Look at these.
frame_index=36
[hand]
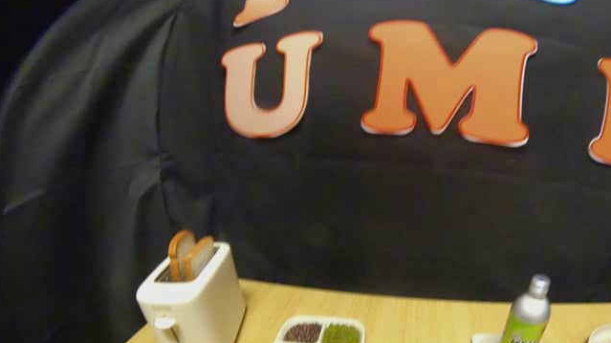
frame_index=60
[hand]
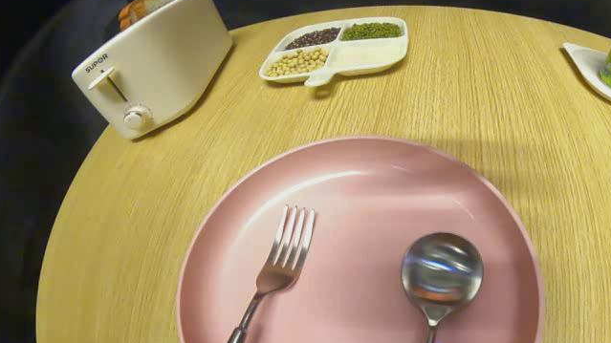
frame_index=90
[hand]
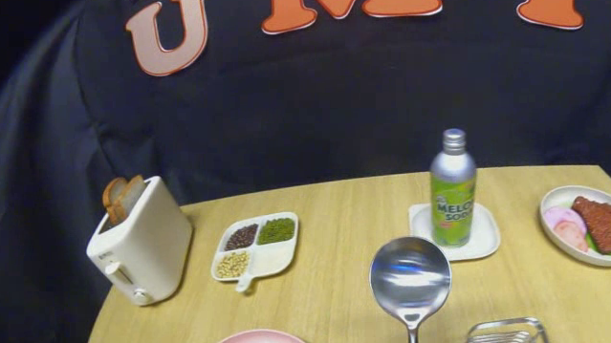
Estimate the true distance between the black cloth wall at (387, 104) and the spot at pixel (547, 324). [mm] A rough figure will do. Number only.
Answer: 567
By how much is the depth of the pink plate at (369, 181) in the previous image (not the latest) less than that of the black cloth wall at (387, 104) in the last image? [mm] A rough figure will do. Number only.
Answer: 450
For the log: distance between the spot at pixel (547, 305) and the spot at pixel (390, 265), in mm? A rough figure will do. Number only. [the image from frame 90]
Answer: 315
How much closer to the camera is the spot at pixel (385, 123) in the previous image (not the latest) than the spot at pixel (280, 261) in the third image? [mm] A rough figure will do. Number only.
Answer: 236
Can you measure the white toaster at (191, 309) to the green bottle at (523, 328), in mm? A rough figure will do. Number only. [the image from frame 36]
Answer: 483
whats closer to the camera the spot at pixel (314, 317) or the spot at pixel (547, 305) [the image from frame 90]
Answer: spot at pixel (547, 305)
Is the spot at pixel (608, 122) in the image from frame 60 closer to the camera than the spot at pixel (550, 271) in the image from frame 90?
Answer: Yes
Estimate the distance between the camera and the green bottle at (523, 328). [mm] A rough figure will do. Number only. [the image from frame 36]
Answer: 291
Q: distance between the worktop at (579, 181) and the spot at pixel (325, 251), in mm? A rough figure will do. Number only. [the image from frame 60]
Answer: 196
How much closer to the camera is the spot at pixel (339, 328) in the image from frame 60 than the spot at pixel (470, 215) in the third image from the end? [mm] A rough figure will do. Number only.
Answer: 461
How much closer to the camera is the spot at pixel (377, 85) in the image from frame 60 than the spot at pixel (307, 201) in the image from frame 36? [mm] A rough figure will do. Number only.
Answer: 493
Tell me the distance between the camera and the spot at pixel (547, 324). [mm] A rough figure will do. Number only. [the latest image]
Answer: 244
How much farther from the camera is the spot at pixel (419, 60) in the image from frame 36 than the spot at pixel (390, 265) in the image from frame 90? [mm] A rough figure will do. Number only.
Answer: 490
